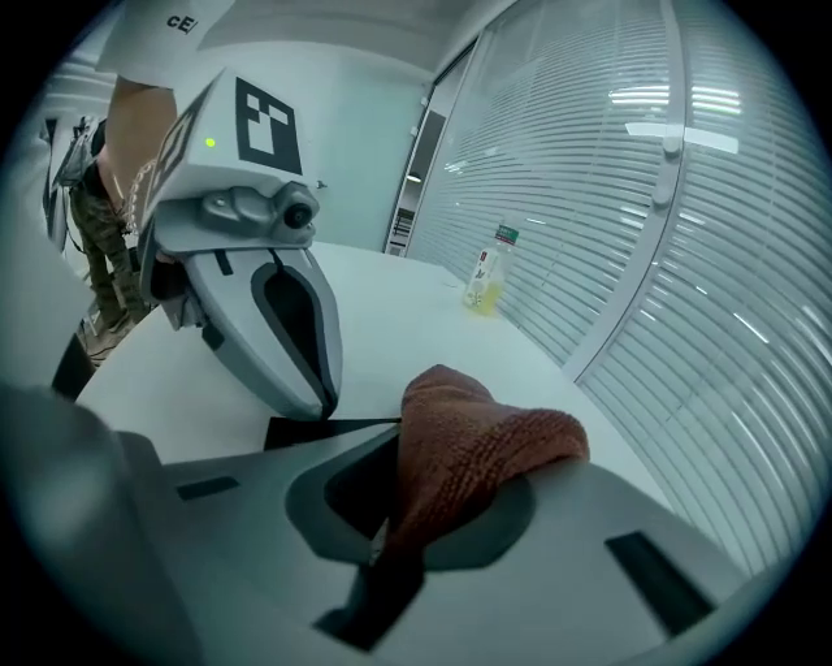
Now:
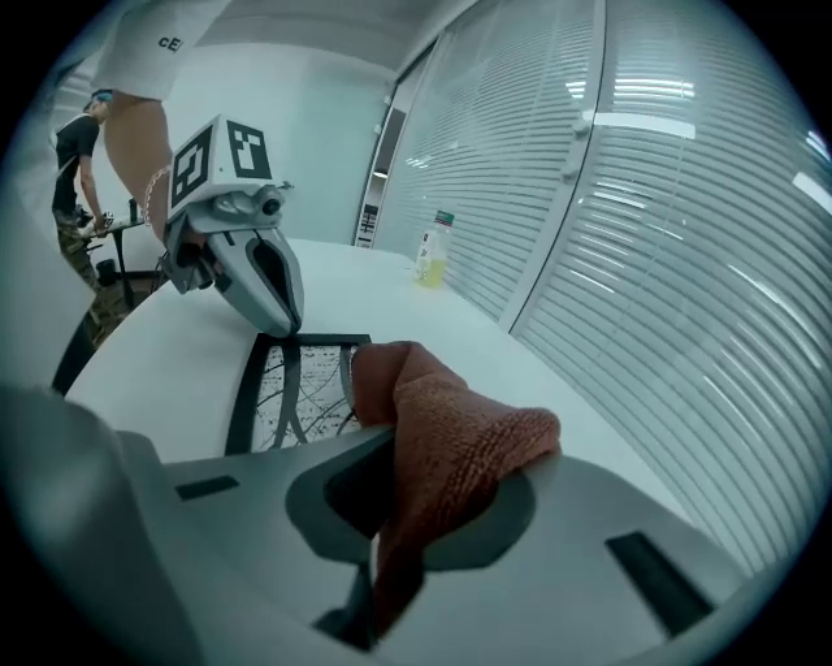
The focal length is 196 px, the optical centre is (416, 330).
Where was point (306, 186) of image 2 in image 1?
[338, 185]
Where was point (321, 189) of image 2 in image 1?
[354, 190]
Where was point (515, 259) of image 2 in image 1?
[589, 294]
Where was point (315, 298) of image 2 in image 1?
[353, 334]
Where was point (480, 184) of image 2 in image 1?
[541, 196]
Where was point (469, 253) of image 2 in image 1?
[526, 275]
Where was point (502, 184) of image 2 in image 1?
[569, 199]
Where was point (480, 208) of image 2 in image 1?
[541, 225]
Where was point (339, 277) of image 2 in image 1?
[380, 300]
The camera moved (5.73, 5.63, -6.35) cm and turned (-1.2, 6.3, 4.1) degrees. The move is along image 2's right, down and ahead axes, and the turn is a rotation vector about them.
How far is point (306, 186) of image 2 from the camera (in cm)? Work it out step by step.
Match in image 1: (338, 185)
Lens distortion: too large to triangulate
Estimated depth ≈ 138.7 cm
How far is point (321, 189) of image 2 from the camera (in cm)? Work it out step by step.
Match in image 1: (354, 190)
Lens distortion: too large to triangulate
Estimated depth ≈ 145.1 cm
